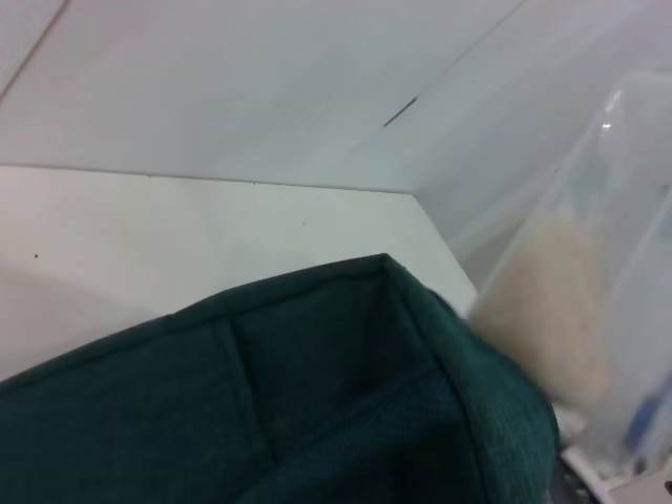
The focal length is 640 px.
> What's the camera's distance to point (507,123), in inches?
The camera is 32.5 inches from point (507,123).
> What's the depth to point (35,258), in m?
It's roughly 0.372 meters from the lens.
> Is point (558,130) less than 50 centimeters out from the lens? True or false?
false
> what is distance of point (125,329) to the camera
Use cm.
36.4 centimeters, roughly.
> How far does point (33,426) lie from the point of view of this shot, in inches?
About 10.6 inches.
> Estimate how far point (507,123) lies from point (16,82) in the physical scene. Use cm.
Somewhere around 62.8 centimeters.
